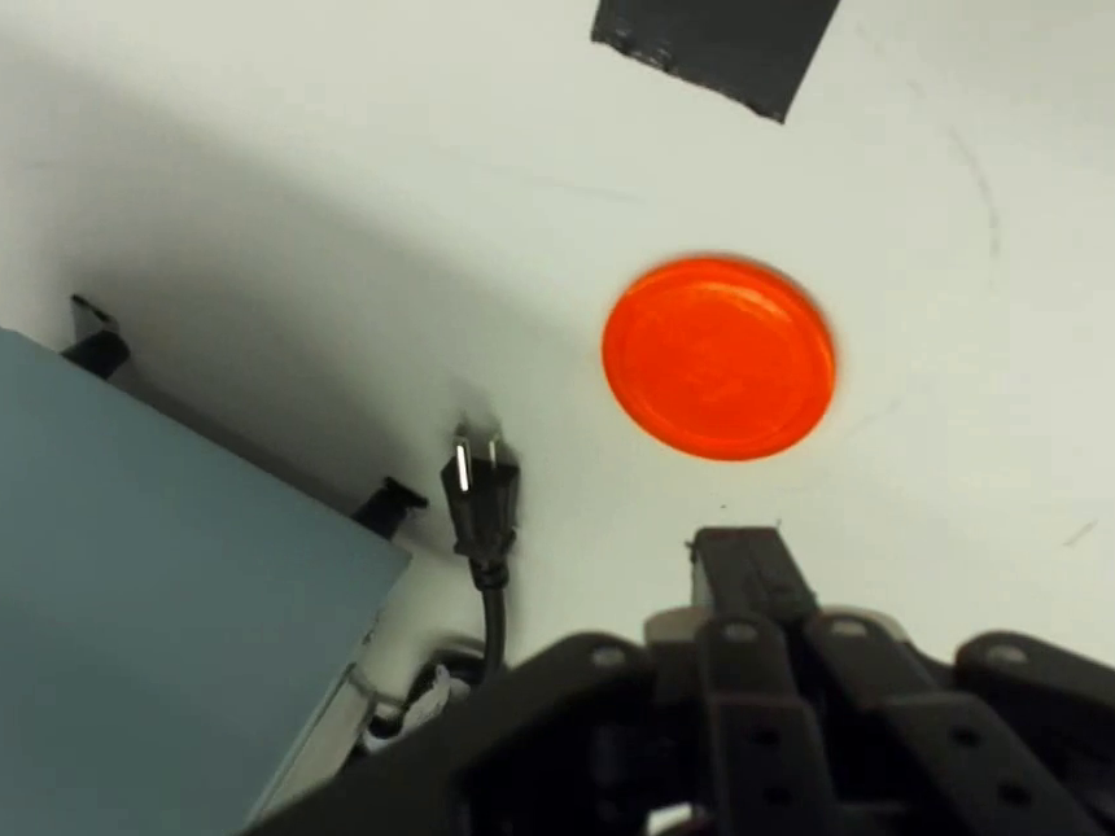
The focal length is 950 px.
- Test: the orange disc width greater than 10 centimetres?
- No.
- Say how far the orange disc at pixel (720, 359) is from the tabletop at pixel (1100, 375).
- Approximately 9.6 centimetres.
